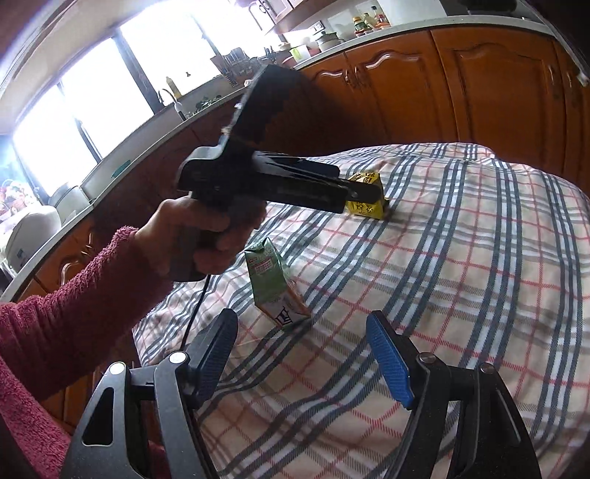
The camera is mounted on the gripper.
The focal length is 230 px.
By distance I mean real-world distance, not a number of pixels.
Euclidean point (421, 309)–point (292, 226)	21.0cm
point (178, 90) distance from viewpoint	116.2cm
nearest to cam (point (379, 139)|point (421, 309))	point (421, 309)
closer: point (262, 198) or point (144, 349)	point (262, 198)
further back: point (155, 120) or point (292, 226)	point (155, 120)
